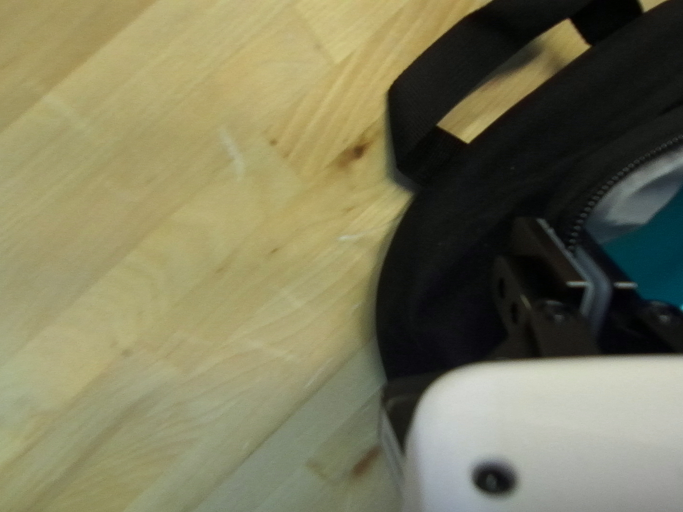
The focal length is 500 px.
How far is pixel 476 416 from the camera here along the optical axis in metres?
0.081

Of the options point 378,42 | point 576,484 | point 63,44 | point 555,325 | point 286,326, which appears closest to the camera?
point 576,484

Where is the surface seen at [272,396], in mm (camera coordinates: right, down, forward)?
(-33, 68, 242)

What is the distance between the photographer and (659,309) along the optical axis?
0.391 feet

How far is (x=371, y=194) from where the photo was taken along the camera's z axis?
22.6cm

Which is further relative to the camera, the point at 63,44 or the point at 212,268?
the point at 212,268

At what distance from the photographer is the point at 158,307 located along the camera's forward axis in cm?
20.4

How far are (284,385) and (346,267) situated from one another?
0.214ft

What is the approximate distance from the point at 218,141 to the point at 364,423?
6.62 inches

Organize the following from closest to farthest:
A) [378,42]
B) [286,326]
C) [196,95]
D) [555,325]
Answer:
[555,325], [196,95], [378,42], [286,326]

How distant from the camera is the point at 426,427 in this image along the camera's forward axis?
83 millimetres

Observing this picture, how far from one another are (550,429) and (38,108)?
0.177 m

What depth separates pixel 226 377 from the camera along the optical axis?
22.8 centimetres

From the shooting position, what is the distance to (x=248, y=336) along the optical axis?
225 millimetres

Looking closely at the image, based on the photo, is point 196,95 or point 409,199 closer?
point 196,95

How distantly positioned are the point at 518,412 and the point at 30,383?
0.189 m

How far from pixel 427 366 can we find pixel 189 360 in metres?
0.107

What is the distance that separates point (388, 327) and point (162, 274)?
10.4 cm

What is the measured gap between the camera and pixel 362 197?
225mm

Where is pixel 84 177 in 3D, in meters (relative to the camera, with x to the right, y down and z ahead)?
(-0.091, -0.028, 0.178)

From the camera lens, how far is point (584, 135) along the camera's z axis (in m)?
0.209

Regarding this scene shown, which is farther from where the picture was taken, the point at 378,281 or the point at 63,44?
the point at 378,281

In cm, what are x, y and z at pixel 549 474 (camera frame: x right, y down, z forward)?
(2.9, 3.0, 6.9)
